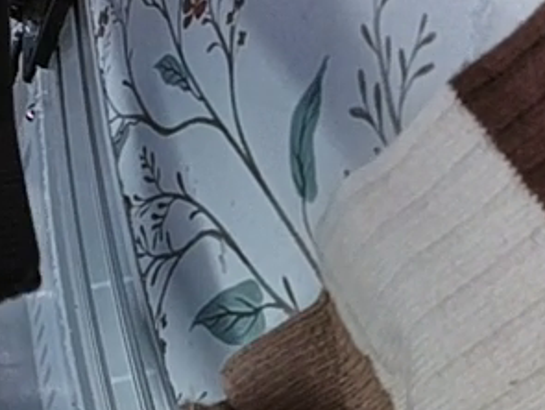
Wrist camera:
**What's the depth of the surface at <85, 194> in this frame? Answer in a sentence.**
The distance from the camera to the surface at <85, 194> is 241 mm.

**What's the depth of the surface at <300, 268> in this frame? Answer in a sentence.**
The distance from the camera to the surface at <300, 268> is 123 mm.

**What's the depth of the surface at <418, 61> in this frame? Answer in a sentence.**
The distance from the camera to the surface at <418, 61> is 102 mm.

**What's the depth of the surface at <8, 108> in this frame? Answer in a sentence.**
The distance from the camera to the surface at <8, 108> is 103 mm.

**What's the depth of the surface at <326, 375> in this frame? Answer in a sentence.**
The distance from the camera to the surface at <326, 375> is 101 mm.

**What's the depth of the surface at <340, 109> in this frame? Answer in a sentence.**
The distance from the camera to the surface at <340, 109> is 118 mm.

**Any idea how far the surface at <300, 268> is from the surface at <340, 109>? Answer in a sentence.**
The distance from the surface at <300, 268> to the surface at <340, 109> is 32 mm.

**The surface at <307, 327> and the surface at <418, 61>: distance? Answer in a sentence.**
The direct distance between the surface at <307, 327> and the surface at <418, 61> works out to 49 mm.

